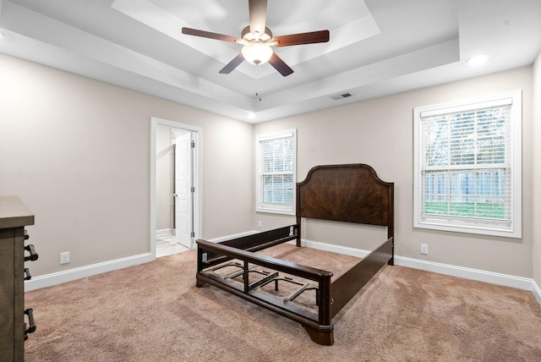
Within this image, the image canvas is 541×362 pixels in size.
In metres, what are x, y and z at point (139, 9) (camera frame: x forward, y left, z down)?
(2.41, 1.24, -1.63)

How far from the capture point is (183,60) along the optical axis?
3213mm

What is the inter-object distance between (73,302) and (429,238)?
4.09 meters

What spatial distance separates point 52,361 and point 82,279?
1.55m

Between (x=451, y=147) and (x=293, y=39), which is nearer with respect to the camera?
(x=293, y=39)

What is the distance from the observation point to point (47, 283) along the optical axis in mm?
2775

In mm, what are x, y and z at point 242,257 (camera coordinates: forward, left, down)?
(2350, 263, 710)

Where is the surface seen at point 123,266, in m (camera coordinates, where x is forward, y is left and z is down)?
(3.37, 1.95, 1.13)

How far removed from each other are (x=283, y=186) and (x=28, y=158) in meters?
3.61

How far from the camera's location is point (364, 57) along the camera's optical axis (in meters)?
3.09

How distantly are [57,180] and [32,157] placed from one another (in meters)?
0.32

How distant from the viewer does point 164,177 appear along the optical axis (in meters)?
5.61

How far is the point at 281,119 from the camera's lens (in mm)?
4914

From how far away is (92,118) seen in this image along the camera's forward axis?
3.14 m

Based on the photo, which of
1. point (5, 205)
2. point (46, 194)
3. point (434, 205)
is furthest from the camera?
point (434, 205)

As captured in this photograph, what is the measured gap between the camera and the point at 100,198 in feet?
10.5

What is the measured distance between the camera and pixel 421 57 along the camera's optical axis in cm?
291

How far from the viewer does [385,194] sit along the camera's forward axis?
3.57 metres

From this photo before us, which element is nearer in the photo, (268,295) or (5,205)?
(5,205)

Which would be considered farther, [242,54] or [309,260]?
[309,260]

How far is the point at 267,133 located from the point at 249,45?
2.83 metres

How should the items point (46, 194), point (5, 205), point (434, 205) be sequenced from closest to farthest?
1. point (5, 205)
2. point (46, 194)
3. point (434, 205)

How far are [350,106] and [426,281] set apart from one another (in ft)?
8.63
